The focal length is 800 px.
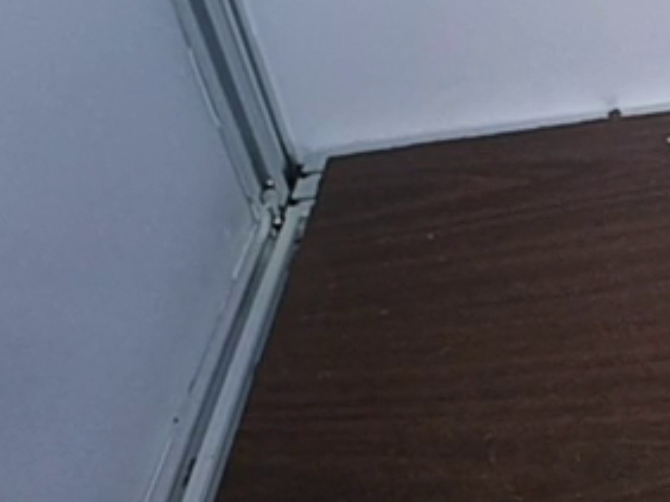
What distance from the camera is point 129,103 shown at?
1.285ft

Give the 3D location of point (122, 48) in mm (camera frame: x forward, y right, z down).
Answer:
(390, -109, -101)

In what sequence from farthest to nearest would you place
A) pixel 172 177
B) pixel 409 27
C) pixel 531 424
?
pixel 409 27, pixel 172 177, pixel 531 424

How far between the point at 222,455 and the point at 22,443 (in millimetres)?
82

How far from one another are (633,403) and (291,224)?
231 millimetres

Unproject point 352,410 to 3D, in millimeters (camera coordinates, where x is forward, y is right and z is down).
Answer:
(318, 7, 64)

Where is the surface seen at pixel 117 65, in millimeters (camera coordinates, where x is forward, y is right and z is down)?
(382, -109, -91)

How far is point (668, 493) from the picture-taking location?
243 millimetres

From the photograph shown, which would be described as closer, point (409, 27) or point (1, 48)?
point (1, 48)

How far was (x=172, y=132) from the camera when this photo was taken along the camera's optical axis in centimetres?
43.1

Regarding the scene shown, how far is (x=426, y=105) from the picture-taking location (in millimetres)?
490

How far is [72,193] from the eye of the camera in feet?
1.108

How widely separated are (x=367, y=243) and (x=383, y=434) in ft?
0.420

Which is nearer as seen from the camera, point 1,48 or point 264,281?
point 1,48

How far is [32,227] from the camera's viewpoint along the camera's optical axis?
1.008 ft

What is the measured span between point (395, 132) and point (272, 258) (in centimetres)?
12.8

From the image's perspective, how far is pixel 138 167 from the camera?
1.287 feet

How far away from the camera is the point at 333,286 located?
15.24 inches

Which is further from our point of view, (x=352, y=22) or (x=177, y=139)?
(x=352, y=22)

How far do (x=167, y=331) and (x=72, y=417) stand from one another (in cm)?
9.0

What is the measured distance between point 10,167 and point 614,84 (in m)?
0.345

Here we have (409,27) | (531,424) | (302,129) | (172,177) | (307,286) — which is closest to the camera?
(531,424)

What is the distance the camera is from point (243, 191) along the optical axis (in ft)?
1.658
